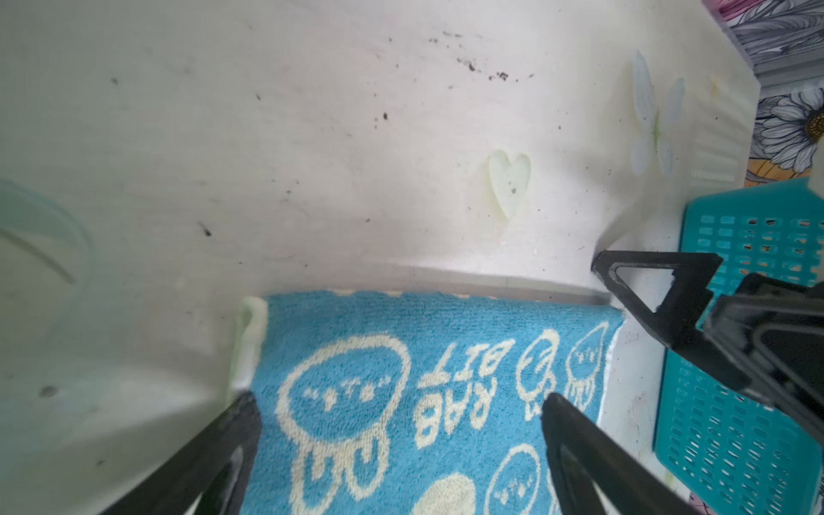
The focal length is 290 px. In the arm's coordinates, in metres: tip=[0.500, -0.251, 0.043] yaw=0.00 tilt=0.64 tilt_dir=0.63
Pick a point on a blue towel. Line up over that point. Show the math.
Blue towel: pixel (401, 389)
Spot straight below the gripper: (369, 381)
Offset right in the image ≈ 0.016 m
Offset up in the image ≈ -0.009 m
Image right, in the arm's axes = (cos(yaw), sin(yaw)) = (cos(0.00), sin(0.00)) = (1.000, 0.000)
Image up, in the arm's axes = (-sin(yaw), cos(yaw)) = (0.000, 1.000)
Move = offset right · image right + offset up · image up = 0.016 · (1.000, 0.000) + (-0.009) · (0.000, 1.000) = (0.016, -0.009) m
Target = tip + move = (0.500, -0.251) + (0.016, -0.009) = (0.516, -0.260) m
Distance to move = √(0.016² + (-0.009)²) = 0.018 m
Already lined up (within 0.02 m)? 0.018 < 0.02, so yes
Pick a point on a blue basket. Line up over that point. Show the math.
Blue basket: pixel (731, 446)
Spot straight below the gripper: (369, 381)
Offset right in the image ≈ 0.341 m
Offset up in the image ≈ -0.139 m
Image right, in the arm's axes = (cos(yaw), sin(yaw)) = (cos(0.00), sin(0.00)) = (1.000, 0.000)
Image up, in the arm's axes = (-sin(yaw), cos(yaw)) = (0.000, 1.000)
Move = offset right · image right + offset up · image up = 0.341 · (1.000, 0.000) + (-0.139) · (0.000, 1.000) = (0.341, -0.139) m
Target = tip + move = (0.500, -0.251) + (0.341, -0.139) = (0.841, -0.390) m
Distance to move = √(0.341² + (-0.139)²) = 0.368 m
Already lined up (within 0.02 m)? 0.368 ≥ 0.02, so no
